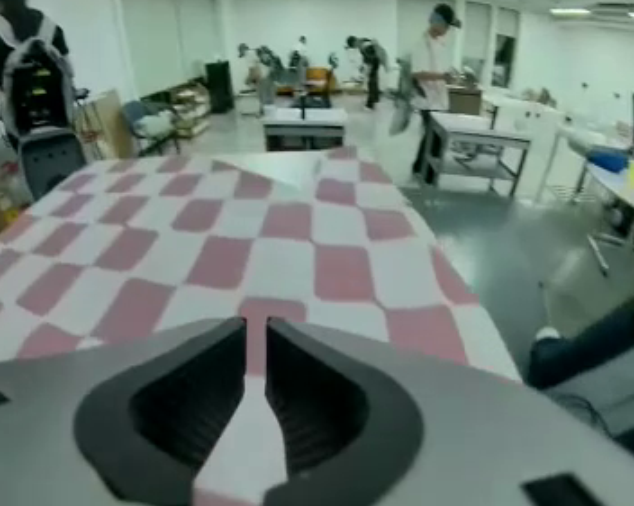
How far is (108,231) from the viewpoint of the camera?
33.0 cm

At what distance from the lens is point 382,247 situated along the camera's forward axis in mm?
341

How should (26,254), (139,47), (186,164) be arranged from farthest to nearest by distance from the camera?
(139,47)
(186,164)
(26,254)

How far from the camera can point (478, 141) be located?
5.606 ft

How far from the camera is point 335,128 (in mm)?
1725

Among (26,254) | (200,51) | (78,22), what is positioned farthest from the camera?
(200,51)

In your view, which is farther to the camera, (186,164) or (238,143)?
(238,143)

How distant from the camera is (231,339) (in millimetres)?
101

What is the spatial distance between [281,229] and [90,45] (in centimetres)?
338.5

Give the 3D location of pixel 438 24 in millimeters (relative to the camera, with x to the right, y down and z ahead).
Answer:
(1076, -1720, 1652)

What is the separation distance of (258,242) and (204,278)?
8.3 centimetres

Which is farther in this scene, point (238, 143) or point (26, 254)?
point (238, 143)

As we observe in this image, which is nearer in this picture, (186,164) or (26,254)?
(26,254)

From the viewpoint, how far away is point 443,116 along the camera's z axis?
1.92 m

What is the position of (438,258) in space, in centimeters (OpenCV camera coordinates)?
(14.6, 1.0, 32.9)

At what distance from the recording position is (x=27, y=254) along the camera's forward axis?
269 millimetres

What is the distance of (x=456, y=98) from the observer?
3.35 m

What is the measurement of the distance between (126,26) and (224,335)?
4.28 metres

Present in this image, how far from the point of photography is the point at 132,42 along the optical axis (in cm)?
234.7

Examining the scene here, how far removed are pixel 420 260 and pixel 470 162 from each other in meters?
2.23

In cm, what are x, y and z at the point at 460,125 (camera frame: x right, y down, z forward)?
(104.6, -83.8, 172.4)

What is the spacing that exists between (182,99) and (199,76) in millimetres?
1212

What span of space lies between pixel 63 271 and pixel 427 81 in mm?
2538
